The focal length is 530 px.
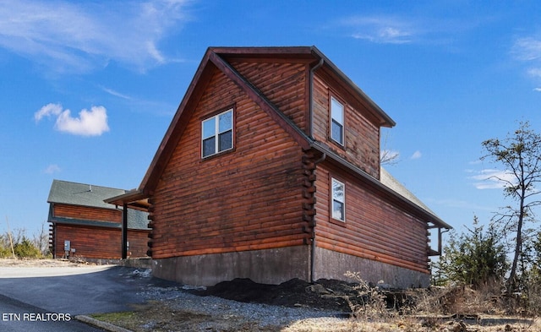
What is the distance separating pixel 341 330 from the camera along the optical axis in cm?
1019

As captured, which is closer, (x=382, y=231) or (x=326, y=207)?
(x=326, y=207)

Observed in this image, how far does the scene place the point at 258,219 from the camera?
17.6m

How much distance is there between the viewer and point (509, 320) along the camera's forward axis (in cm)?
1270

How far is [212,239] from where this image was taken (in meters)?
19.2

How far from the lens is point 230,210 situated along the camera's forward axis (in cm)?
1873

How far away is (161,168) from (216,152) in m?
3.52

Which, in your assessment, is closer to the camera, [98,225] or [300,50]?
[300,50]

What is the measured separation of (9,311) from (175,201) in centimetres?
868

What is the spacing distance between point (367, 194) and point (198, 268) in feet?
22.8

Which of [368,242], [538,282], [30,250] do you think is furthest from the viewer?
[30,250]

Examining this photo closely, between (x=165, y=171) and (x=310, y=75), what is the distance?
8010 millimetres

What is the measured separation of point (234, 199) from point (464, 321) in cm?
888

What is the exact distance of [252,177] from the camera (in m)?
18.2

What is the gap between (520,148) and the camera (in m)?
25.1

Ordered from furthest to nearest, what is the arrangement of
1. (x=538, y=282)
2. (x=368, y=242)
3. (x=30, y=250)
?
(x=30, y=250), (x=368, y=242), (x=538, y=282)

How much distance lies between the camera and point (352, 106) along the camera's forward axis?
21.0 m

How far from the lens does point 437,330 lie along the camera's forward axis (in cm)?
1028

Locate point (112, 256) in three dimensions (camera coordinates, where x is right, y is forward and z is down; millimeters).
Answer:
(-12173, 40750, 6946)

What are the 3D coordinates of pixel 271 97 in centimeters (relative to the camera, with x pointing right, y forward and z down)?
(4, 1877, -242)

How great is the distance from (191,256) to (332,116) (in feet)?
24.4

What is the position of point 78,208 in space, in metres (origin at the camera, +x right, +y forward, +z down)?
(-14.89, 41.09, 3.27)
